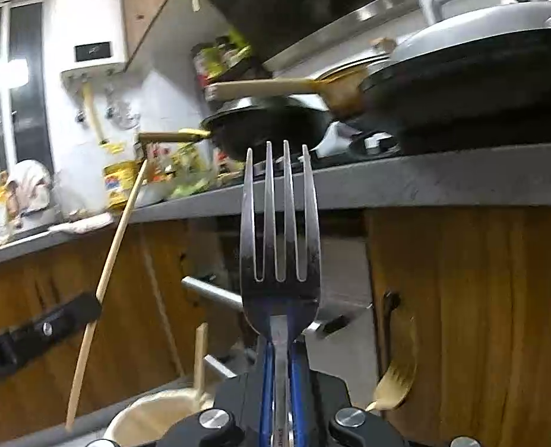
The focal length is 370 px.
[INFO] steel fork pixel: (280, 300)
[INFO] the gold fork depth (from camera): 19.6 cm
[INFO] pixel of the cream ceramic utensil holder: (154, 413)
